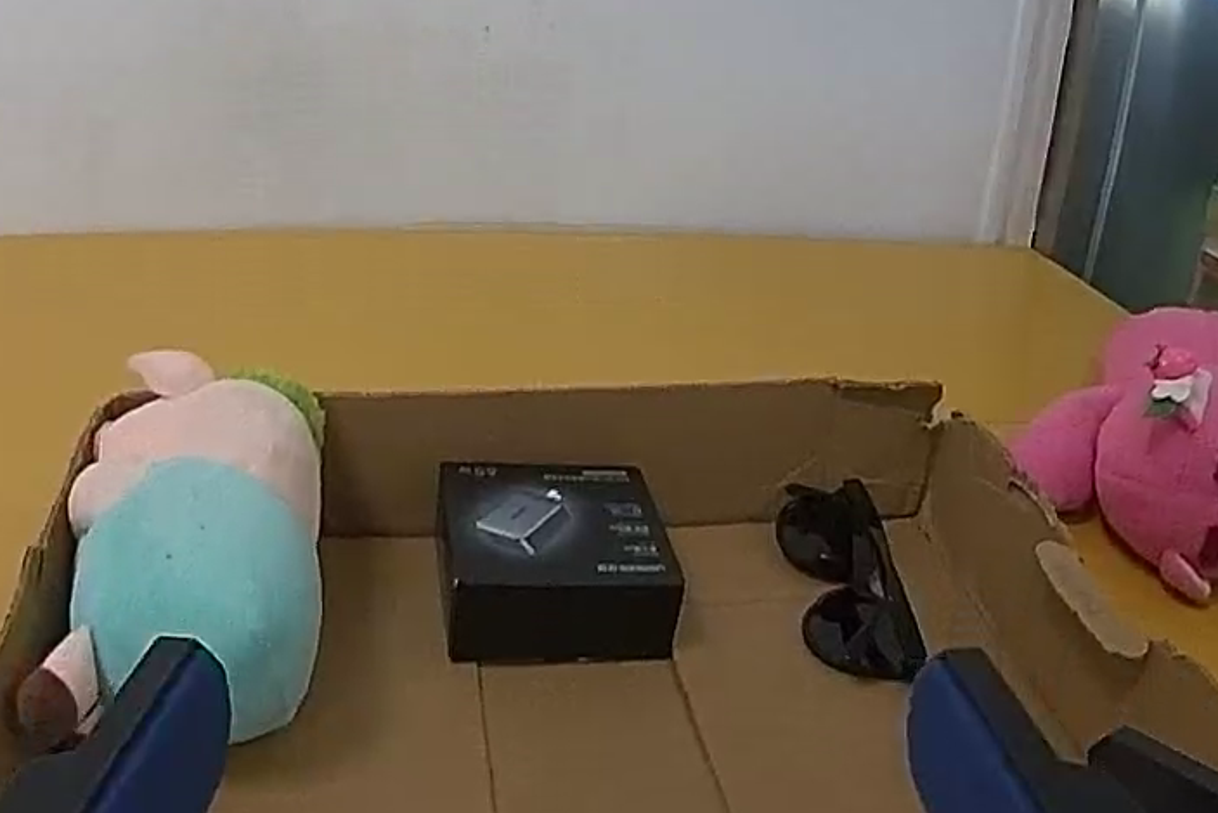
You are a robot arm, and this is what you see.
Question: I'm about to grab the black charger box. How wide is it? In centimeters, please. A rough figure will do.
Answer: Approx. 10 centimeters

Question: Quick one: the black charger box or the blue plush at (207, 555), which is farther out from the camera?
Answer: The black charger box

Question: Roughly how far is the black charger box at (562, 564) from the pink plush at (1179, 446) in the actual scene? In centimeters, please. A rough figure will do.
Answer: Approx. 34 centimeters

Question: what is distance of the pink plush at (1179, 446) to the camera
In centimeters, please. A rough figure will do.
Answer: Approx. 50 centimeters

